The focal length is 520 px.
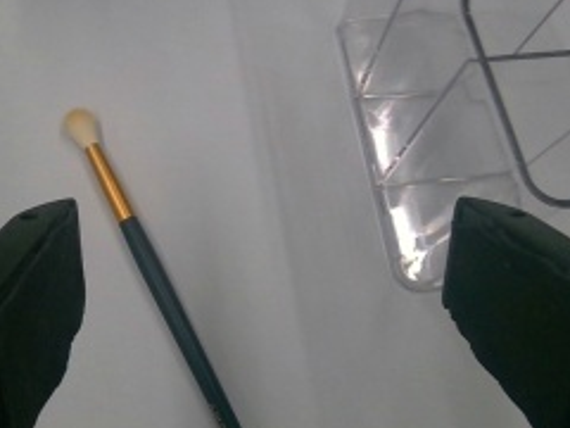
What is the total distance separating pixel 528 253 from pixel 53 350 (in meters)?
0.073

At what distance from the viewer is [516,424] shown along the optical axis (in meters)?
0.190

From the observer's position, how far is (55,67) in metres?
0.213

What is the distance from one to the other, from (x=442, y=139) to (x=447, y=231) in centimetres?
3.0

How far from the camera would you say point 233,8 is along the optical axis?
0.238 m

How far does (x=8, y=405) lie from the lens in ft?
0.207

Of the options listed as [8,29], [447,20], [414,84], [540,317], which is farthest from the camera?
[8,29]

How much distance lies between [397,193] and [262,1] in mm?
117

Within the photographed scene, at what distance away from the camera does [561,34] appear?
188mm

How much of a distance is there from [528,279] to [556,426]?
2.0cm

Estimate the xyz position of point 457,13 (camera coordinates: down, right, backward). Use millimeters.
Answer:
(-53, 45, -140)

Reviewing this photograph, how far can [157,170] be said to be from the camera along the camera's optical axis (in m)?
0.204

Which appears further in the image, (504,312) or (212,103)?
(212,103)

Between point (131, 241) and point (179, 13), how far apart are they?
0.114m

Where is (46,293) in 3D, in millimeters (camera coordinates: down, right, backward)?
(12, -36, -75)

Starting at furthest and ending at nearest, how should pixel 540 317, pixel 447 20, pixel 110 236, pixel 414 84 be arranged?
pixel 110 236 > pixel 414 84 > pixel 447 20 > pixel 540 317

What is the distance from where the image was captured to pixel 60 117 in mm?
205

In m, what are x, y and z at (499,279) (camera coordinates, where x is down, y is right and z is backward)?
(0.010, 0.033, -0.086)

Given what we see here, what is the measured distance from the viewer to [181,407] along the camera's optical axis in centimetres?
17.4

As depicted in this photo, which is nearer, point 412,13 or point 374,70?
point 412,13

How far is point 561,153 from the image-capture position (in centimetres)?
20.1

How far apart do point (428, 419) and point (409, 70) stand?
4.65 inches

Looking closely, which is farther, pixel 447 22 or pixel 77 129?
pixel 77 129
